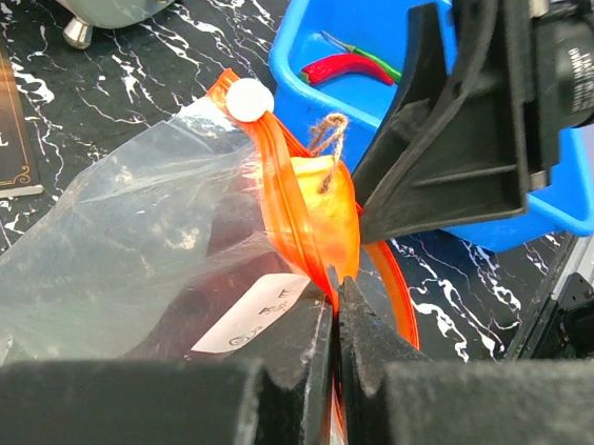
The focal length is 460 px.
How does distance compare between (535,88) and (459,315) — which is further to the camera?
(459,315)

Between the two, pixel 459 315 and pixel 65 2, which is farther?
pixel 459 315

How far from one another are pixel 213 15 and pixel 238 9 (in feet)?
0.138

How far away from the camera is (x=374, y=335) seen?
93mm

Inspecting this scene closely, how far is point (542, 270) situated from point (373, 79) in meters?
0.354

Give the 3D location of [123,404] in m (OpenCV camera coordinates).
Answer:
(-0.012, 0.013, 0.034)

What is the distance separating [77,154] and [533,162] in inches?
14.81

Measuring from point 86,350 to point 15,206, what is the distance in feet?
0.434

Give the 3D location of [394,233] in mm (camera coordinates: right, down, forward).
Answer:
(46, 5, 212)

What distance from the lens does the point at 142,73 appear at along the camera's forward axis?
1.629 ft

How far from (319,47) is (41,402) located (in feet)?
2.120

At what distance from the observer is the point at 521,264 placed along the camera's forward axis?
0.575 meters

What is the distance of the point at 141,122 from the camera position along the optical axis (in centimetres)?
46.4

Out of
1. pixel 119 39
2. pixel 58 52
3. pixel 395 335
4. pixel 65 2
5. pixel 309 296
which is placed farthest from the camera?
pixel 119 39

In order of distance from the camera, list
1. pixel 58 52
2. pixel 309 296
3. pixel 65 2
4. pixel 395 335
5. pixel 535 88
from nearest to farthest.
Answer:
1. pixel 395 335
2. pixel 309 296
3. pixel 535 88
4. pixel 65 2
5. pixel 58 52

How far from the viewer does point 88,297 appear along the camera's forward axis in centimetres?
36.6

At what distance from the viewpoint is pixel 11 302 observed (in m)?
0.344

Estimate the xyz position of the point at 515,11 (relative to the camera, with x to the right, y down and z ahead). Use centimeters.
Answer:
(8.5, -8.3, 17.0)

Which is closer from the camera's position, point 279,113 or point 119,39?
point 279,113

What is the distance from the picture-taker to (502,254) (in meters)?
0.571

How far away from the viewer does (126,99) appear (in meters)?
0.472

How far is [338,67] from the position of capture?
1.941ft

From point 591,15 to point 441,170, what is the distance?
101 mm
